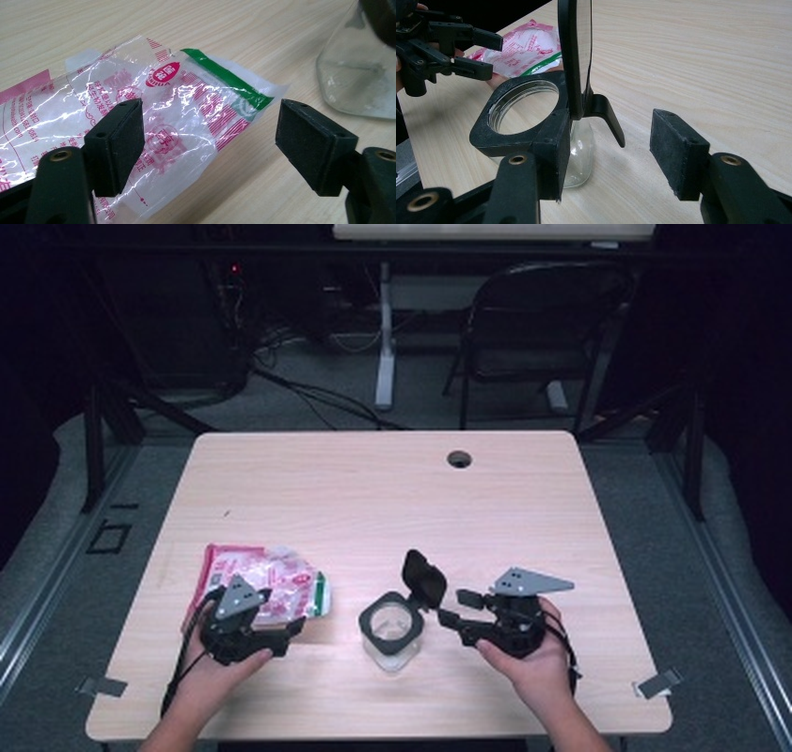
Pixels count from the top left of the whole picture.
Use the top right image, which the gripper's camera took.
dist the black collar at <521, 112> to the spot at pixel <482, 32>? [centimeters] Roughly 13.0 centimeters.
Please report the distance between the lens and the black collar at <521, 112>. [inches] 10.8 inches.
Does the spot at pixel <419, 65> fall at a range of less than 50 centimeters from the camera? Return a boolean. True
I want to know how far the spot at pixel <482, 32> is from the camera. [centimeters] About 28.8 centimeters.
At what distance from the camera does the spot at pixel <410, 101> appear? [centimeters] The spot at pixel <410, 101> sits about 37.2 centimeters away.
